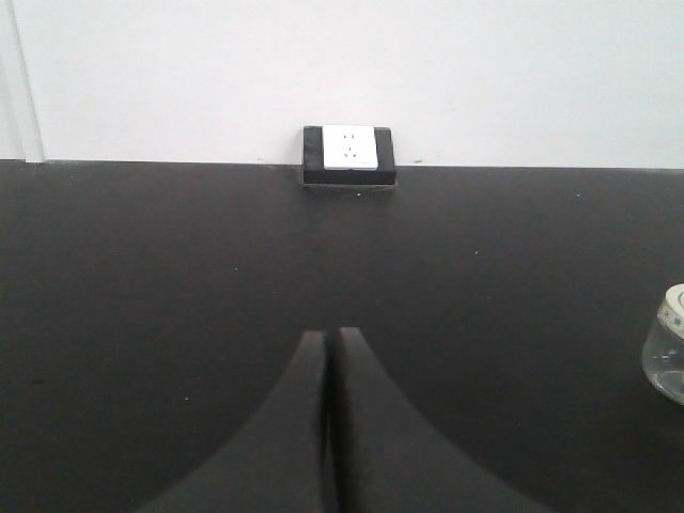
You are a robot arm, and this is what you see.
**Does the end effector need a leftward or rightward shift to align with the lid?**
Right

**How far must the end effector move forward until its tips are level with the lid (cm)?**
Roughly 26.2 cm

